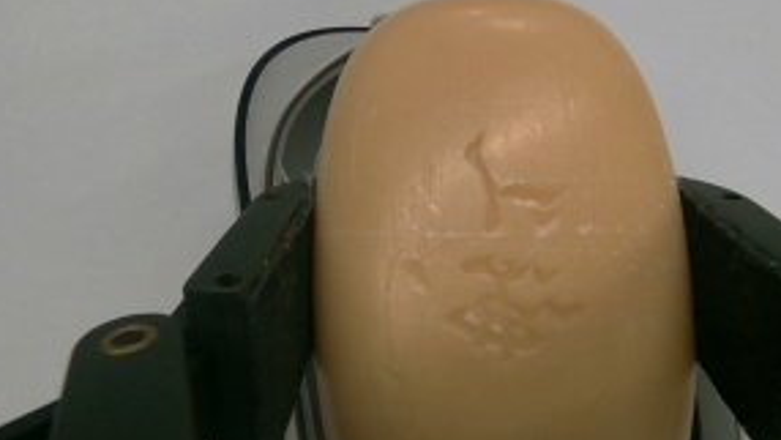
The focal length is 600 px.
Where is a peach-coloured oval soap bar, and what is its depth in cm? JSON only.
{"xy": [506, 315], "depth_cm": 7.6}
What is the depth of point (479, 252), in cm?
7.8
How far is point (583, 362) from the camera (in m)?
0.076
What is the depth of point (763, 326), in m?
0.074
